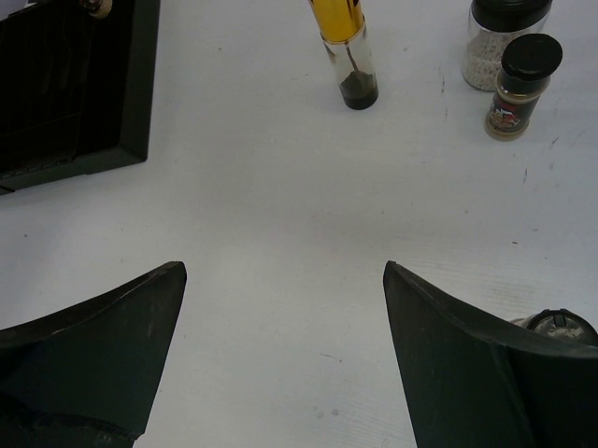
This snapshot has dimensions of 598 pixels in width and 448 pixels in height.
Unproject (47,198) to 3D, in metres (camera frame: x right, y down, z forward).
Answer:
(-0.392, -0.049, 0.563)

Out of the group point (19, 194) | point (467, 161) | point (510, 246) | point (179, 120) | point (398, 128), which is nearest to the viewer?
point (510, 246)

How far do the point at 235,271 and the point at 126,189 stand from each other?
0.218 m

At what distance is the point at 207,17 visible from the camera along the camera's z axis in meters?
0.554

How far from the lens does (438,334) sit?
94mm

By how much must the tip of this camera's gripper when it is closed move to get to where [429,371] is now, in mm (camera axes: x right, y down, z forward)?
(42, 23, -50)

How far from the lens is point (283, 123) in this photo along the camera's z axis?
460 millimetres

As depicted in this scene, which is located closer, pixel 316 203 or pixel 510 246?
pixel 510 246

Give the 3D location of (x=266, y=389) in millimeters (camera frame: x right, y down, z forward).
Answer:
(-34, 167, 379)

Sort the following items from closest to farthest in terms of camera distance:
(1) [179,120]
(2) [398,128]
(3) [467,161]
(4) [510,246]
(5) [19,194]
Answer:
(4) [510,246] < (3) [467,161] < (2) [398,128] < (1) [179,120] < (5) [19,194]

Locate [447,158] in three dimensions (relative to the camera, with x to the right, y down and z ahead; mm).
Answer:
(156, -75, 384)

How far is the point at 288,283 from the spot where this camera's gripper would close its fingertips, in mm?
257

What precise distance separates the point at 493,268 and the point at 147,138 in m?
0.470

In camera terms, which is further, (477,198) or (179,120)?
(179,120)

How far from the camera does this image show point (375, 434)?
0.337m

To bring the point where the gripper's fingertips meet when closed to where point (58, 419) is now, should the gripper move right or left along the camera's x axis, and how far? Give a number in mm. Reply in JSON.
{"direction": "left", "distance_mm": 42}

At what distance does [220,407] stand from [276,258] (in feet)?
0.561

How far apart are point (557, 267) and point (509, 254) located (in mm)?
40

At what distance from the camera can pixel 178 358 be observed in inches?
16.53

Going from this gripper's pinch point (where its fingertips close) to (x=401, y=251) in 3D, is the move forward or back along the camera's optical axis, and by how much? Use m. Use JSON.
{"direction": "forward", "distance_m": 0.224}

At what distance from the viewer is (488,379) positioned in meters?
0.070

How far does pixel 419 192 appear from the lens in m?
0.384

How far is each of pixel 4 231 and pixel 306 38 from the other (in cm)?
55.1

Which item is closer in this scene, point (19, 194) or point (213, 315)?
point (213, 315)

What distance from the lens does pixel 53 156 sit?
57.2cm

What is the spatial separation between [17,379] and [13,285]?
1.998ft

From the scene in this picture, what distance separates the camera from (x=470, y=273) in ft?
1.140
